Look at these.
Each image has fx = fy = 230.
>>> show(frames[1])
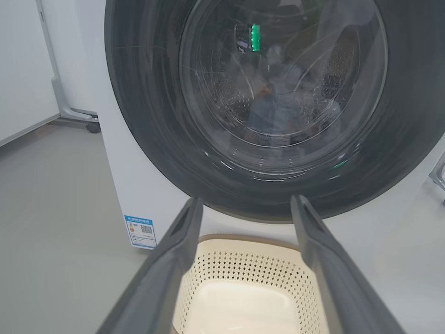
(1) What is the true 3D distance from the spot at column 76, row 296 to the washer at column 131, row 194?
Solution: 196 millimetres.
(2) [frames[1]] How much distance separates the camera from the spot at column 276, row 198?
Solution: 379 millimetres.
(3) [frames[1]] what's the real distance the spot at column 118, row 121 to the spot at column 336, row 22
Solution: 353 millimetres.
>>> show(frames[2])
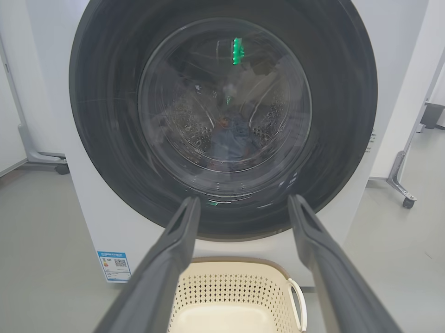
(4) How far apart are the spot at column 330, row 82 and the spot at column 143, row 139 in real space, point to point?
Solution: 312 millimetres.
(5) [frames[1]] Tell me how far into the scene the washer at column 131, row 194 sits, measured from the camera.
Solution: 462 millimetres.
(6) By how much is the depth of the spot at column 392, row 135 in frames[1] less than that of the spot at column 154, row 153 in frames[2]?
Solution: 110 millimetres.
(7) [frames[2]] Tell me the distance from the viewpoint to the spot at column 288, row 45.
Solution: 332 millimetres.
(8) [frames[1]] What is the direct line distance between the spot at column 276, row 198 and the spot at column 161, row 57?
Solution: 272 millimetres.
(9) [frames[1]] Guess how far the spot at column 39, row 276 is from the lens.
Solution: 397 millimetres.
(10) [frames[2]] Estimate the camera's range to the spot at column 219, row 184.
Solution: 428 millimetres.
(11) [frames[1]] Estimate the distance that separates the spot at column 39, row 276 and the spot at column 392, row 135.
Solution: 613 millimetres.
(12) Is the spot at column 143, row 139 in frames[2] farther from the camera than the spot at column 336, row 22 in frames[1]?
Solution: Yep.
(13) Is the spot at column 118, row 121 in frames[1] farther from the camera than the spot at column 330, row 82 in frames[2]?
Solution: Yep.
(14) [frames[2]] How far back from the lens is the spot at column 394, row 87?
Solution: 317 millimetres.
